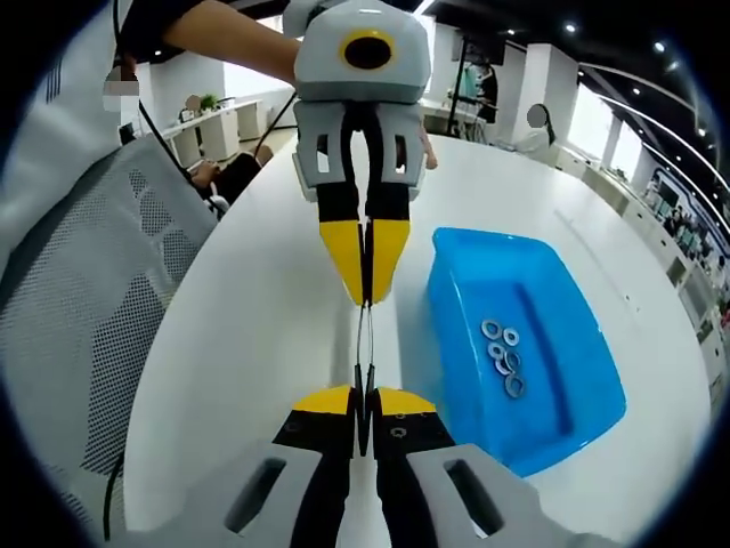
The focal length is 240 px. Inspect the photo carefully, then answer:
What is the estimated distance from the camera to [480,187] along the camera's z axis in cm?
38.2

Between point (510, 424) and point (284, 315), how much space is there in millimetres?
184

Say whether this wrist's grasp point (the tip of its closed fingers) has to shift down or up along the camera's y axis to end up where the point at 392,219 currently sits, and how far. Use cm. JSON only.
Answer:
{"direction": "up", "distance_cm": 9.5}

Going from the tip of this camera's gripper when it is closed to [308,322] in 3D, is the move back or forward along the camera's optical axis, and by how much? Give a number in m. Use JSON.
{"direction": "forward", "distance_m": 0.049}

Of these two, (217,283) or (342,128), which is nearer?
(342,128)

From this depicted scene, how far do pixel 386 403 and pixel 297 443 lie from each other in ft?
0.137

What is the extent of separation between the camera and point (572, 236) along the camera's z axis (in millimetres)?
306

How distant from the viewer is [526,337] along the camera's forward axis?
0.554 ft

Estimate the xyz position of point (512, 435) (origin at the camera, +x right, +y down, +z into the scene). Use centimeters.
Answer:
(9.7, 10.4, 11.4)

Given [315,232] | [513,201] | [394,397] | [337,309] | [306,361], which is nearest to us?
[394,397]

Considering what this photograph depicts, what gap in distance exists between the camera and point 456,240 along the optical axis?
177 millimetres

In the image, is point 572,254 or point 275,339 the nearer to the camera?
point 275,339

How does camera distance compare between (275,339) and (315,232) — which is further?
(315,232)

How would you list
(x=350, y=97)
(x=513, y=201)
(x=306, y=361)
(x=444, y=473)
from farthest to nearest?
(x=513, y=201), (x=306, y=361), (x=350, y=97), (x=444, y=473)

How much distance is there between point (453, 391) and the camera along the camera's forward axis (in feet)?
0.428

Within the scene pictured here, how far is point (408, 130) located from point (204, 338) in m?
0.208

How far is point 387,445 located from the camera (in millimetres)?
63

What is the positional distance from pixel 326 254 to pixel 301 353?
0.105 meters

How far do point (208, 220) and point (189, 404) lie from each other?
0.231 meters

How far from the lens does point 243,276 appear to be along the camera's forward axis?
0.203m

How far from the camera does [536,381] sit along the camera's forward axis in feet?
0.460

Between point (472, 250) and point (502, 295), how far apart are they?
0.192ft

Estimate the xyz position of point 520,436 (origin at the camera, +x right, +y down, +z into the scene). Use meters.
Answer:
(0.104, 0.106, 0.112)

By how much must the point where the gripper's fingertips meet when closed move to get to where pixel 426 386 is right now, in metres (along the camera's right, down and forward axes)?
(0.035, 0.009, 0.019)

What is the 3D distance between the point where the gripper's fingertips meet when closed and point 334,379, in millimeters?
32

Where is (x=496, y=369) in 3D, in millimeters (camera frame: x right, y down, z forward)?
(94, 65, 149)

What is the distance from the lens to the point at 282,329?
169 millimetres
